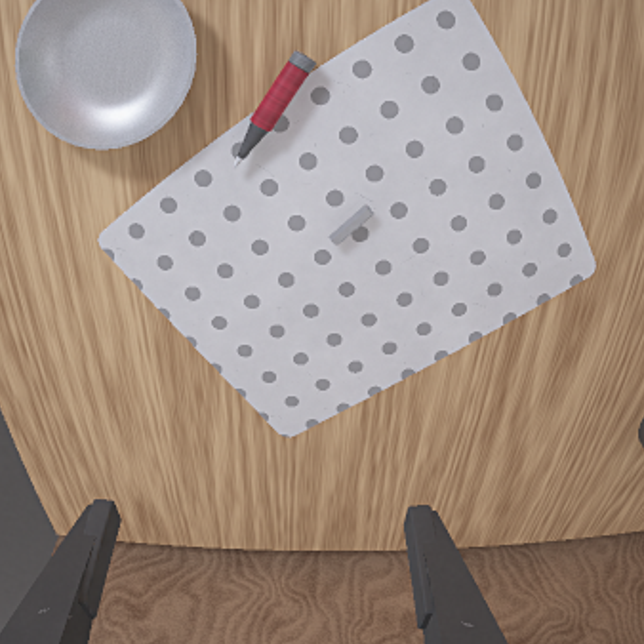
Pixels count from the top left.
In the pointing direction, the distance still to close between the jaws and the marker at pixel (275, 101) is 26.9 centimeters.
In the pointing direction, the distance still to close between the jaws and the bowl at pixel (105, 56) is 28.3 centimeters.
In the pointing direction, the distance still to close between the jaws and the driver bit at pixel (351, 225) is 27.4 centimeters.
In the pointing direction, the distance still to close between the jaws and pixel (364, 136) is 28.4 centimeters.
The sideways correction needed to align the end effector with the bowl at pixel (105, 56) is 12.0 centimeters to the left.
